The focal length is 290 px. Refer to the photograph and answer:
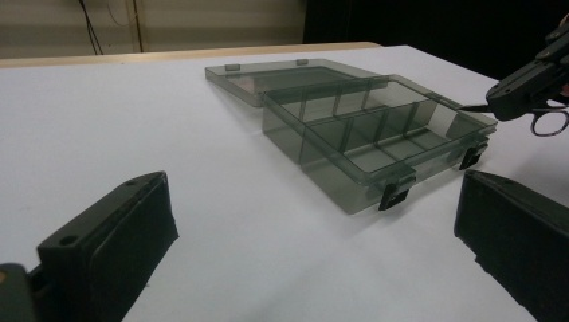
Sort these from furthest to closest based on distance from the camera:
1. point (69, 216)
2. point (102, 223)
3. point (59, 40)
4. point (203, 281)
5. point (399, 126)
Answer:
point (59, 40) > point (399, 126) > point (69, 216) > point (203, 281) > point (102, 223)

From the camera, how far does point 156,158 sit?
23.3 centimetres

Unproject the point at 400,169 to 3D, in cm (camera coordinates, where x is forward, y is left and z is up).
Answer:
(20.5, -8.2, -0.6)

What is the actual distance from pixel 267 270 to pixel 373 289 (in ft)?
0.205

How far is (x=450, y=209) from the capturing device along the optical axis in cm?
23.3

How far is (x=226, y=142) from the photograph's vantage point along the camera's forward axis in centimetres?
26.3

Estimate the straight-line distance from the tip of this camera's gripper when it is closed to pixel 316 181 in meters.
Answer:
0.121

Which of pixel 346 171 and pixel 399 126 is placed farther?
pixel 399 126

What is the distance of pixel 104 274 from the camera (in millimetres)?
63

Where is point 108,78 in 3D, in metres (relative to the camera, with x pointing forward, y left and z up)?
(0.331, 0.202, 0.095)

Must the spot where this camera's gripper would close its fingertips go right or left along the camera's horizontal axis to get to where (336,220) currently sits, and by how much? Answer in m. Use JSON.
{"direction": "right", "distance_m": 0.027}

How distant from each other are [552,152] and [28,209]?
0.498 meters

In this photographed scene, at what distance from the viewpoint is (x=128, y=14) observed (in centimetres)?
129.7

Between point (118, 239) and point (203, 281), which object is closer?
point (118, 239)

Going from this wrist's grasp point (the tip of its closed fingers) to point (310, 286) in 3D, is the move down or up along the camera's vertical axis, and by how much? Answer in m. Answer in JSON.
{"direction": "down", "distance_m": 0.063}

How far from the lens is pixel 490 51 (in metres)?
0.925

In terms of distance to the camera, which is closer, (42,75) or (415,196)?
(415,196)

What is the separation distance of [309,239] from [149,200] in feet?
0.424

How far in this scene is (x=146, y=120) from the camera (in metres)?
0.275

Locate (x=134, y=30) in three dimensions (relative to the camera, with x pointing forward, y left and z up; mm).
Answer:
(1349, 699, 612)

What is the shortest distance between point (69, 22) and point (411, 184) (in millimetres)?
1478

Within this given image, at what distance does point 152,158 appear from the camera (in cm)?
23.2

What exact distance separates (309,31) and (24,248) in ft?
4.859

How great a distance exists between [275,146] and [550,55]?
0.689 feet

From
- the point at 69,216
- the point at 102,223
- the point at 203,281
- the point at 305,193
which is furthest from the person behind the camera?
the point at 305,193

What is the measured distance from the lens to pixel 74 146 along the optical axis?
231mm

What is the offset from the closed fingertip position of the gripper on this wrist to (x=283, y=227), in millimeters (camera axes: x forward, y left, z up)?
(82, 10, -37)
